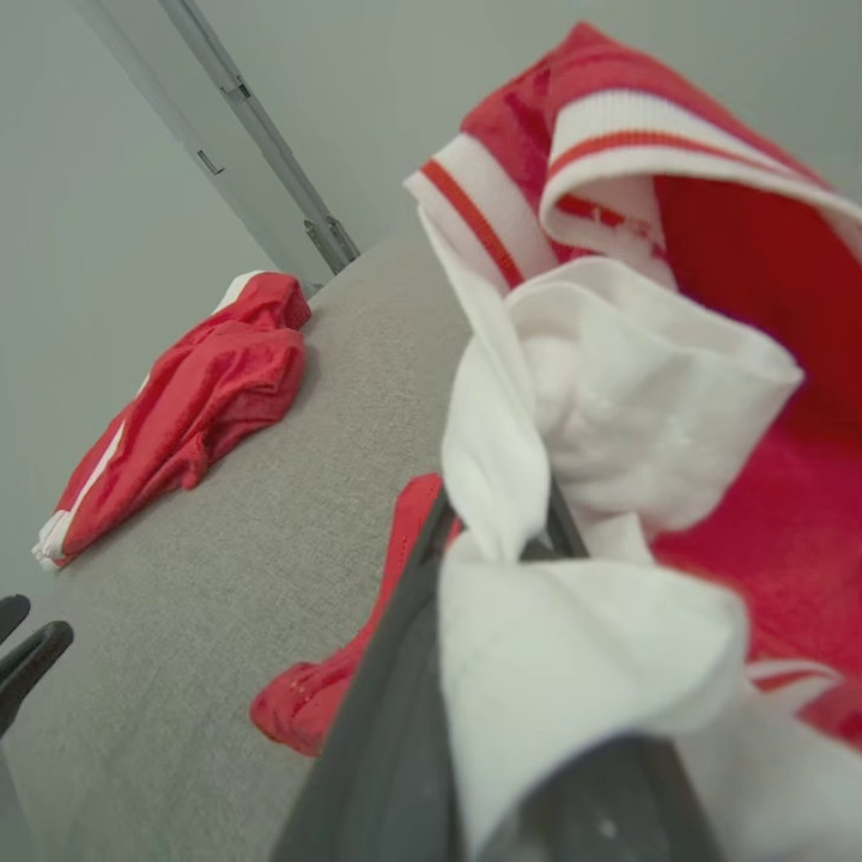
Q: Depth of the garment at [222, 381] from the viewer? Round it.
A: 35 centimeters.
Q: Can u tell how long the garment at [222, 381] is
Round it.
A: 25 centimeters.
